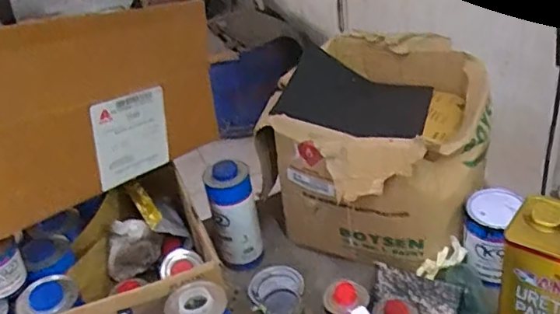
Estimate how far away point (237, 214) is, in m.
1.03
